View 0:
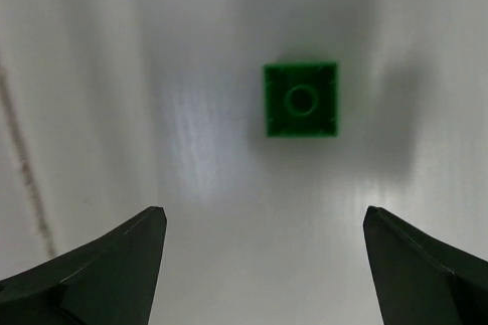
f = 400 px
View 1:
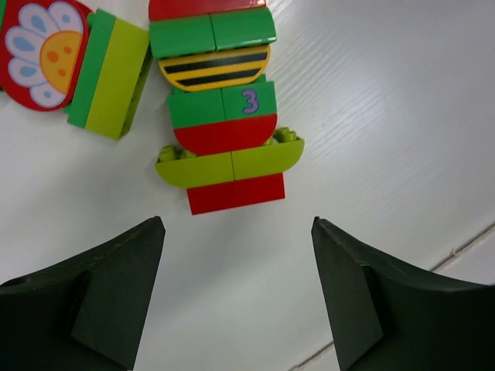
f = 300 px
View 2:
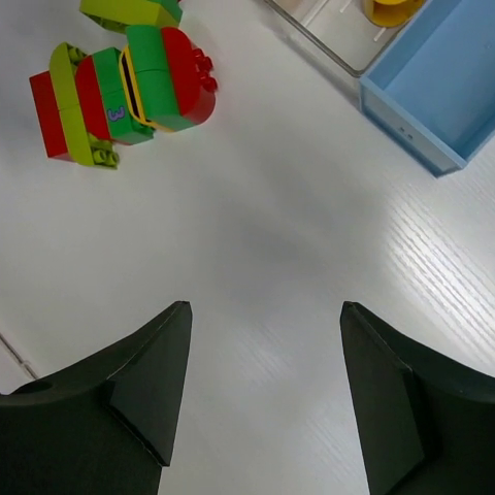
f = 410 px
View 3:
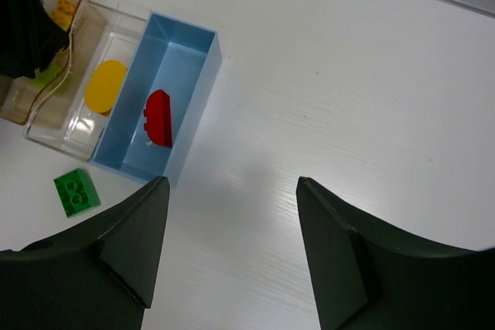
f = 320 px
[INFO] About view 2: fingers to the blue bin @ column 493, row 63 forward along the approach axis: 18.6 centimeters
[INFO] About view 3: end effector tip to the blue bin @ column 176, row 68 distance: 27.6 centimeters
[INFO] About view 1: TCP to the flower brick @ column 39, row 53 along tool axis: 7.1 centimeters
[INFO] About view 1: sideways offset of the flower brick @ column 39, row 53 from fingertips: Left by 10.2 centimeters
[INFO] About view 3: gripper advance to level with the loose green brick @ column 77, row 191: 11.2 centimeters
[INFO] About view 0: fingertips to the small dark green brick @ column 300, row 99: 5.5 centimeters
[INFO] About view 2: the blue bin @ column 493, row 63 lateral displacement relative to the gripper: Right by 15.1 centimeters
